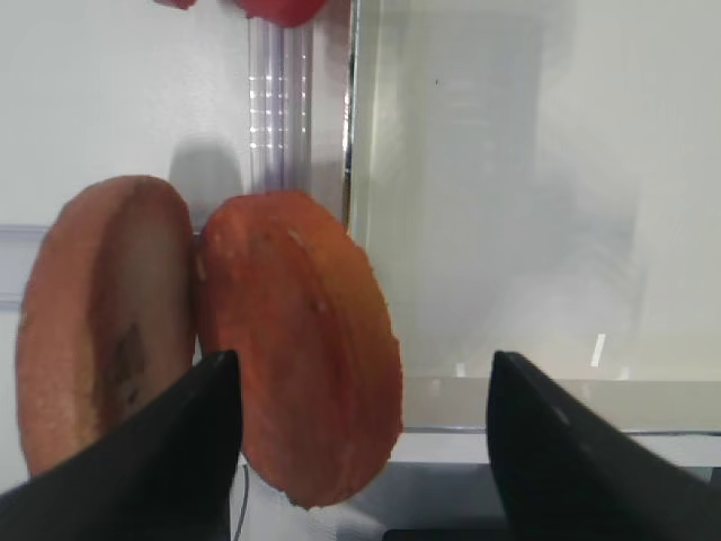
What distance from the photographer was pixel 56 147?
0.20 meters

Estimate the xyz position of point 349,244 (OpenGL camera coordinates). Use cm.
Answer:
(-0.3, 0.0, -14.4)

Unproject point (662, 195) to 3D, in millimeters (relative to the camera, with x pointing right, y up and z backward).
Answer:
(115, 19, -212)

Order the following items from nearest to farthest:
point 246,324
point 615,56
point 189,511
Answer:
1. point 189,511
2. point 246,324
3. point 615,56

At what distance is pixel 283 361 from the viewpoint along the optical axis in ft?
0.50

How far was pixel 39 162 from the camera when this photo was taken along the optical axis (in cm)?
20.0

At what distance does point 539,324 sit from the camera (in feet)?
0.75

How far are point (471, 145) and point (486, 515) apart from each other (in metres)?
0.34

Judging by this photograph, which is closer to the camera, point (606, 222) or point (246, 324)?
point (246, 324)

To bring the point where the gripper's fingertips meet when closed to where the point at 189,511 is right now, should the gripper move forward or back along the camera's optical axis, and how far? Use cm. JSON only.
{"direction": "back", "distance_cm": 3.1}

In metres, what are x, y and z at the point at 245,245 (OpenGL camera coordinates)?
(-0.033, 0.000, -0.157)

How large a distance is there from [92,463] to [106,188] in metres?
0.09

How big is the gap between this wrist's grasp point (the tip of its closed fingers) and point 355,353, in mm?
13

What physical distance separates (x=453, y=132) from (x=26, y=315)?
0.15 m

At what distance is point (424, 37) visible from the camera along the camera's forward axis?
0.634 feet

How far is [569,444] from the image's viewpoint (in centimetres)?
8.1

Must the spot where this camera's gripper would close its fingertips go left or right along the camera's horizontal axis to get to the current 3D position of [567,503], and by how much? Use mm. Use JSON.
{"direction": "right", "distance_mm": 28}

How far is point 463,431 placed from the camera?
0.725ft

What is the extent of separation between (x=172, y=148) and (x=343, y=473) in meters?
0.13

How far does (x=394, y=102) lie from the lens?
0.652 feet

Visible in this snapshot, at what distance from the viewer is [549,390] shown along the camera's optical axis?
97mm

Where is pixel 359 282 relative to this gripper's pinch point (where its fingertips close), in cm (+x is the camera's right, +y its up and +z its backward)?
(-0.1, 1.9, -1.7)

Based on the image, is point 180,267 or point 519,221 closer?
point 180,267

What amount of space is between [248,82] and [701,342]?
209 mm

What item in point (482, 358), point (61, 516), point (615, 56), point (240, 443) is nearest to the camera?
point (61, 516)

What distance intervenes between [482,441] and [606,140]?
125mm
